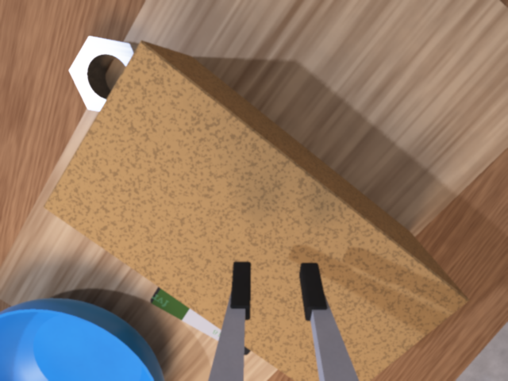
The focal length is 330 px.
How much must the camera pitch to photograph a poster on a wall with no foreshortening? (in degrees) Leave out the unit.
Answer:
72
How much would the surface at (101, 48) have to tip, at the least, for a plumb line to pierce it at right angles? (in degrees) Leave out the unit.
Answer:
0
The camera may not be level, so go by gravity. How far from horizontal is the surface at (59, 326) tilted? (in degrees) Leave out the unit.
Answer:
0
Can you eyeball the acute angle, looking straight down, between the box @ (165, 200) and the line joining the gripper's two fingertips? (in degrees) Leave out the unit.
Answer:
36
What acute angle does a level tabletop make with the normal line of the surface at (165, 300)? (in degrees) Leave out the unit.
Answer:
90
